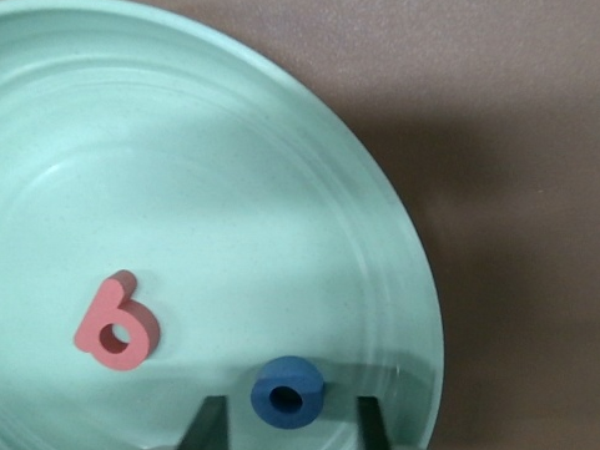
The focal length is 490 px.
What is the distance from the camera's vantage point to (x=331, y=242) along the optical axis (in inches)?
5.54

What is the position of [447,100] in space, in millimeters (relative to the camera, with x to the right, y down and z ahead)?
(41, -35, 133)

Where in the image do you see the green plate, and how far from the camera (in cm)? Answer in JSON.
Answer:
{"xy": [30, 134], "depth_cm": 14.8}

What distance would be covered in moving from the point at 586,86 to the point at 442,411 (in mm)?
110

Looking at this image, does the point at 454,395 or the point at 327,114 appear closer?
the point at 327,114

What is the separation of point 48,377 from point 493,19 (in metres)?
0.183

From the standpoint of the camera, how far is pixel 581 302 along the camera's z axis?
14.3cm

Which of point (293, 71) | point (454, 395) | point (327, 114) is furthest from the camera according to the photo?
point (454, 395)

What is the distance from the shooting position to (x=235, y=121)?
13.4cm

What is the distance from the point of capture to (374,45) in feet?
0.435

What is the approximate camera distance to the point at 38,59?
0.134 m

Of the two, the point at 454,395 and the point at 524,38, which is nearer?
the point at 524,38

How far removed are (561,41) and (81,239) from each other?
0.497 ft

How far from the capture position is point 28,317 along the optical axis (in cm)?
16.7

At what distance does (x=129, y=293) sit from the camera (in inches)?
6.16

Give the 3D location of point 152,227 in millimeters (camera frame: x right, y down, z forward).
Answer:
(-45, 1, 151)

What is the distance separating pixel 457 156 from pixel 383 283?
42mm

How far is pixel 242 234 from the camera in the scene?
0.482 ft
